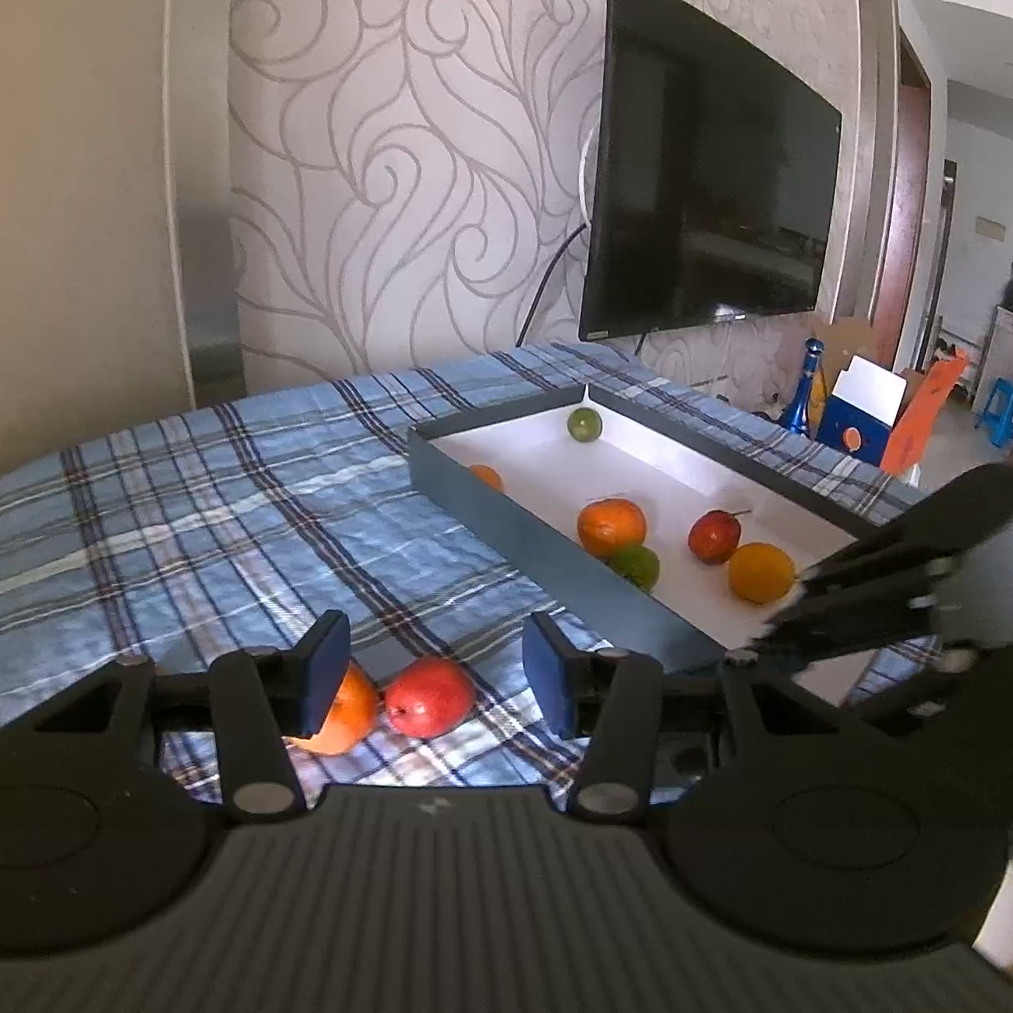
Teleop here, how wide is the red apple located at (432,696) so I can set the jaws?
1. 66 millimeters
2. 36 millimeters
2
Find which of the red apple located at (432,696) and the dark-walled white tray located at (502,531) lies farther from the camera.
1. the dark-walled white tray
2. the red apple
1
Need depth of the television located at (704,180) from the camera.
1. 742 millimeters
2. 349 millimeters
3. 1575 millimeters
1
